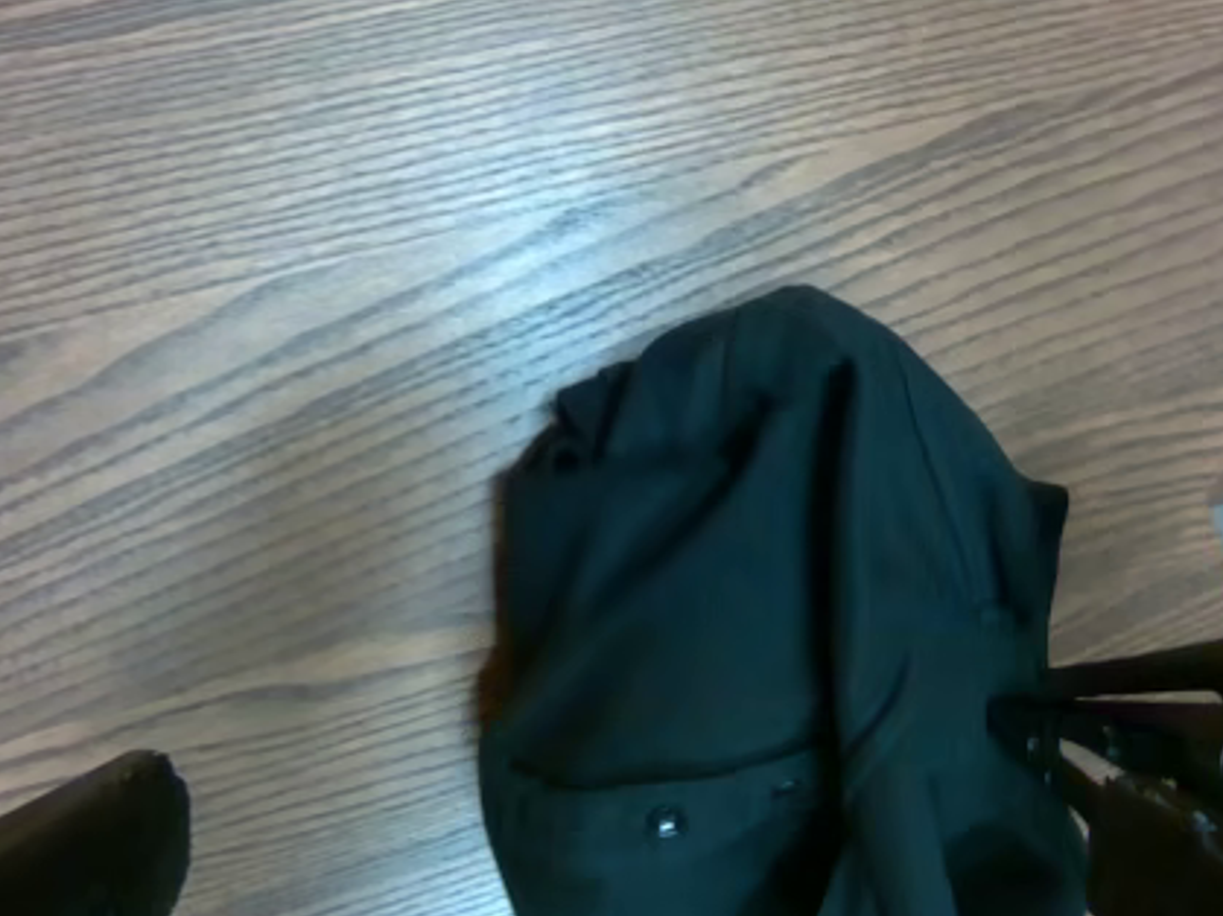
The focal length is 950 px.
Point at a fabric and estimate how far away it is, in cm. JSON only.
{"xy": [780, 529], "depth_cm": 27.5}
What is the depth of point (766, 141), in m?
0.331
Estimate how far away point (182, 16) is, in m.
0.290
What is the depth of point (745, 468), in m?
0.277
